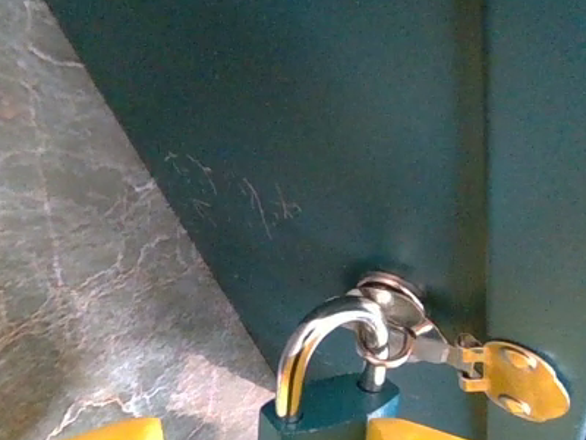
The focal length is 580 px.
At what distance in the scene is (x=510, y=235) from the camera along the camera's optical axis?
0.200 ft

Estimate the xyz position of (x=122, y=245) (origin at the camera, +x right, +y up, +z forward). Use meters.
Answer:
(-0.030, -0.005, 0.100)

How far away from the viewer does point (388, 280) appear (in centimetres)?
7.7

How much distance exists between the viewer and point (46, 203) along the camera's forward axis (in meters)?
0.084

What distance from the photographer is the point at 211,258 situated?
0.381ft

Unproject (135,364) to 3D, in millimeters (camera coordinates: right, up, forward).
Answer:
(-31, -28, 110)

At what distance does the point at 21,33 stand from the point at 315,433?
6.9cm

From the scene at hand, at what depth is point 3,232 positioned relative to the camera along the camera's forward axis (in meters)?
0.079

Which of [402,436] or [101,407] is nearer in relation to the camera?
[402,436]

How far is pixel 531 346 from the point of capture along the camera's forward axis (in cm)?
7.2

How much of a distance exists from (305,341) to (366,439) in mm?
27

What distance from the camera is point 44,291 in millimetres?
88

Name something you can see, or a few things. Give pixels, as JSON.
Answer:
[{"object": "box", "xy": [279, 55]}]

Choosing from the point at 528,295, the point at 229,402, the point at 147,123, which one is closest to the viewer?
the point at 528,295

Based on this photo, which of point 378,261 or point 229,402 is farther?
point 229,402

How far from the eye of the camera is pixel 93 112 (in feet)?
0.289

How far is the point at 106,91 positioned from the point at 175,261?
3.9cm

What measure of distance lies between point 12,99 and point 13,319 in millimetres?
32
